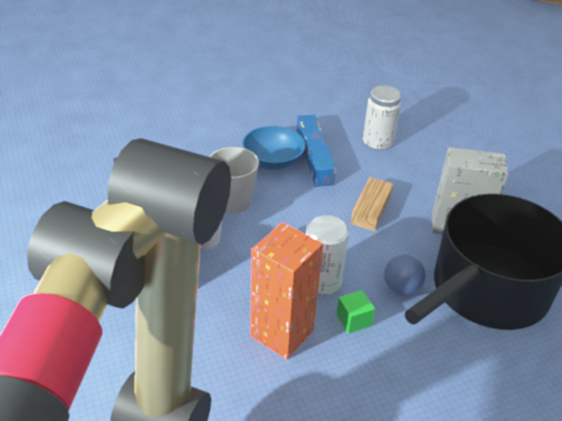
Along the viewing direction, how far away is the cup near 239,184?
approx. 1188mm
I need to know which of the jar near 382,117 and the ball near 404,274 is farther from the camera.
the jar
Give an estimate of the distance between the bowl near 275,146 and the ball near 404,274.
approx. 454mm
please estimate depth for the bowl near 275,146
approx. 1397mm
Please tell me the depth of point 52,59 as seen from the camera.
approx. 1644mm
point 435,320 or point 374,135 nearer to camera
point 435,320
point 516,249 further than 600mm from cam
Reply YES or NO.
YES
